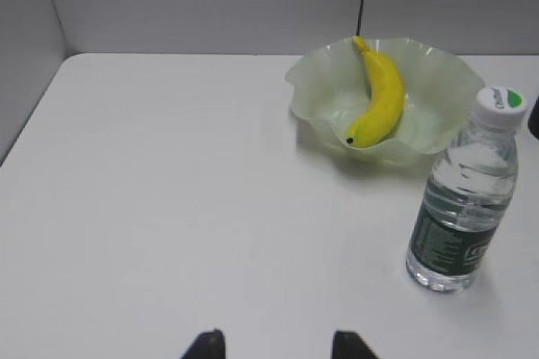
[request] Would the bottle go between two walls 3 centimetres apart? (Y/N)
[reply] N
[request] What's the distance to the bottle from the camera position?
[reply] It's about 34.8 centimetres away.
